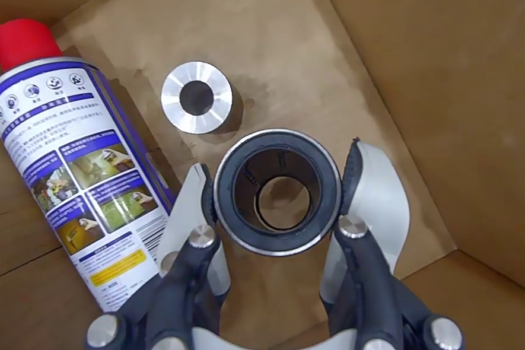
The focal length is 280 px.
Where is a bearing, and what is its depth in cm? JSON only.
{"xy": [244, 178], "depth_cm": 11.9}
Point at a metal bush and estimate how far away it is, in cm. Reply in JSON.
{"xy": [196, 97], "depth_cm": 15.5}
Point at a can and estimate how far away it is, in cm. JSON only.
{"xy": [77, 178], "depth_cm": 13.9}
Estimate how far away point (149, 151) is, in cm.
19.6
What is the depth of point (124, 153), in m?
0.151
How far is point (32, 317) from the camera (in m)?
0.123
